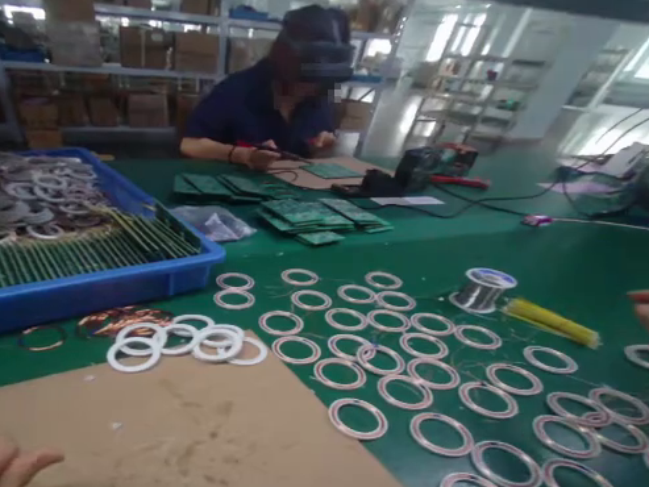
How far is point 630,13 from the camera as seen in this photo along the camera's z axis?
32.14 inches

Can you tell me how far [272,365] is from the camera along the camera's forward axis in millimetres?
390

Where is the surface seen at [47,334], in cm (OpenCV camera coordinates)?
(-28.9, 12.3, 36.8)

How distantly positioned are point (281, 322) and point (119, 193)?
40.1 cm

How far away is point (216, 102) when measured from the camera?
1194 millimetres

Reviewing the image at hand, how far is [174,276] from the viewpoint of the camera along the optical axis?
0.460m

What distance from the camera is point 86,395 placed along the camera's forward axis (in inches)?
11.63

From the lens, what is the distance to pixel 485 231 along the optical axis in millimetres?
928

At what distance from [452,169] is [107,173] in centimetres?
107.1

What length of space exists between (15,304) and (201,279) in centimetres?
21.8

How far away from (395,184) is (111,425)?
0.950 meters

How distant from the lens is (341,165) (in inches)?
50.58

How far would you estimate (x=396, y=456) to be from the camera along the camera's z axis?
12.57 inches

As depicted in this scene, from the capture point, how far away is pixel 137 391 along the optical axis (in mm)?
314

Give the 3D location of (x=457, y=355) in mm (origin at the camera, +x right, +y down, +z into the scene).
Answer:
(143, 165, 473)

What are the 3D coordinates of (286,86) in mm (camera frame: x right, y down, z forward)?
(-118, -550, 1243)

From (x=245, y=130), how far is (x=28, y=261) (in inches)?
38.40
